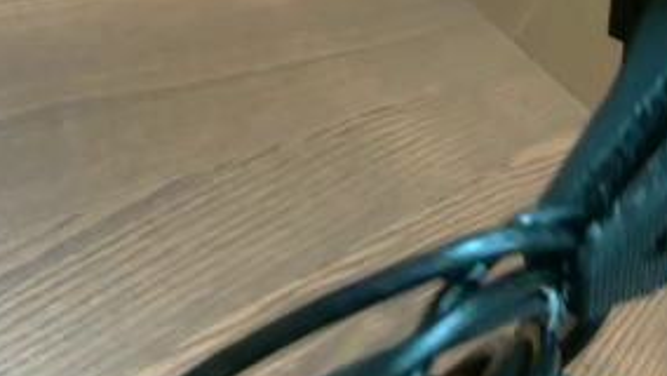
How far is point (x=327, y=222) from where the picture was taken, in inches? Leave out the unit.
25.6
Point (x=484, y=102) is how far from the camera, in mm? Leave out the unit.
900
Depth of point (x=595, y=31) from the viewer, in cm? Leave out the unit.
97.9
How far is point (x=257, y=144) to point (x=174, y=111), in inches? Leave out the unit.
2.9
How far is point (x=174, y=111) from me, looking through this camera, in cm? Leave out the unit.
66.8
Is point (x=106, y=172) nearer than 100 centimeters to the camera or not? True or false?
true
